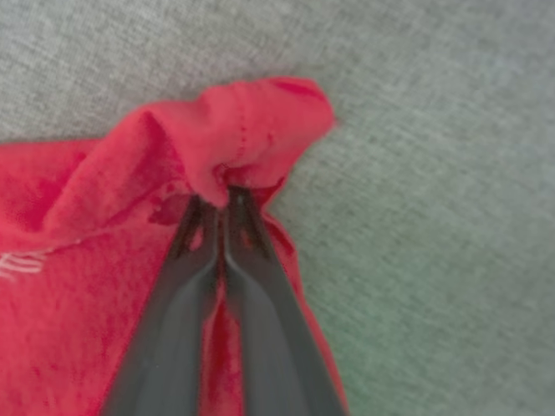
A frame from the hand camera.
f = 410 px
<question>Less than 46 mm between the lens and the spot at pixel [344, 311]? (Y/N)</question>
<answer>N</answer>
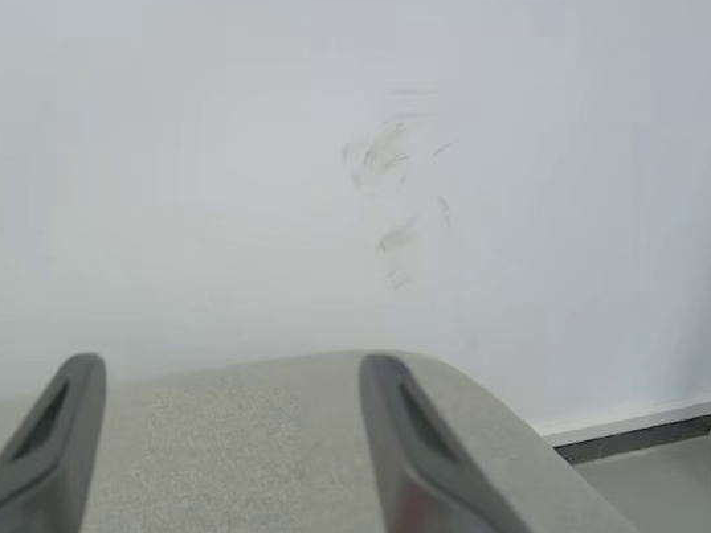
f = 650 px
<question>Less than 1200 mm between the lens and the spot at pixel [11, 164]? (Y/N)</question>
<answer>Y</answer>
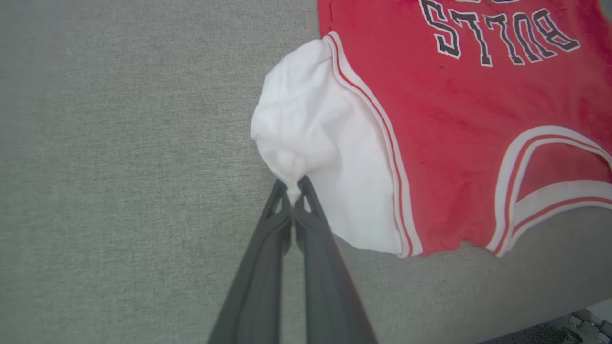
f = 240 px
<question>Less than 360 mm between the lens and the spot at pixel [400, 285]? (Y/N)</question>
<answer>Y</answer>
